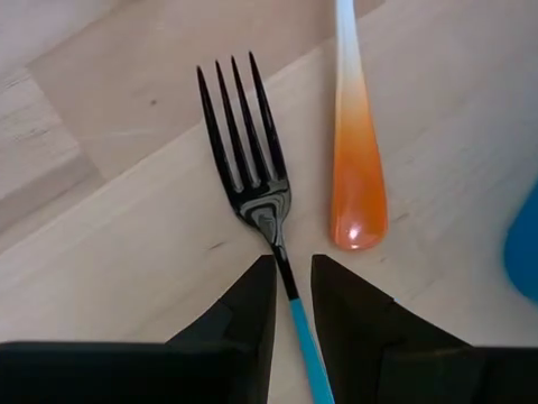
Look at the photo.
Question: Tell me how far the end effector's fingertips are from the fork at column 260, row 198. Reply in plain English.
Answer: The fork at column 260, row 198 lies roughly 28 millimetres from the fingertips.

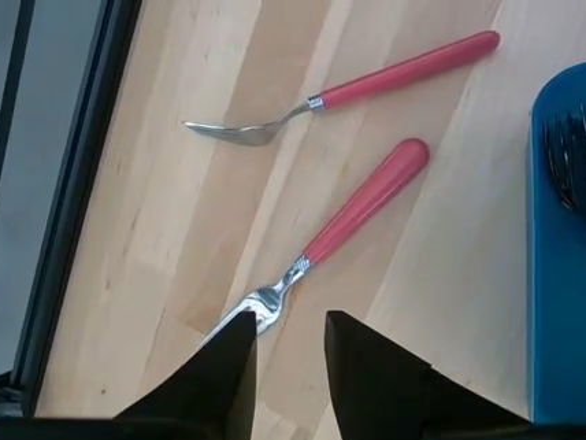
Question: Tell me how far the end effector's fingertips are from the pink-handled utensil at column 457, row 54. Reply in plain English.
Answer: The pink-handled utensil at column 457, row 54 lies roughly 210 millimetres from the fingertips.

